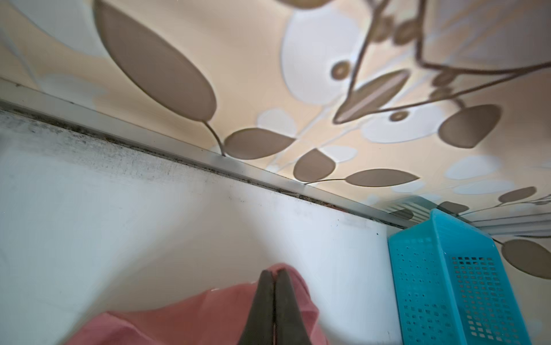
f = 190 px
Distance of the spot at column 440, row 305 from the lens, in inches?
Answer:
12.0
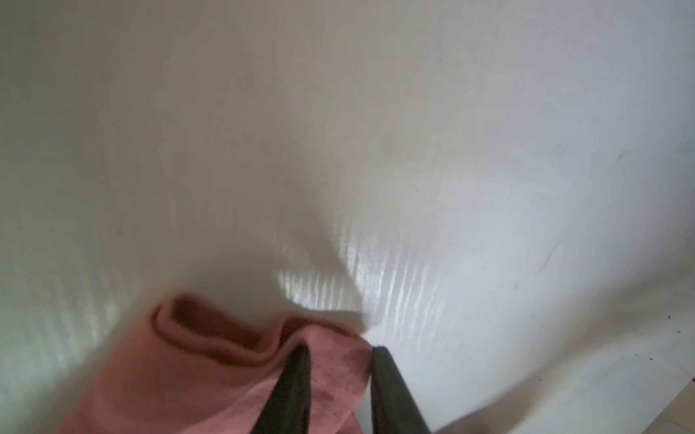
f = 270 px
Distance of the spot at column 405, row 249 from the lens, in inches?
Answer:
3.9
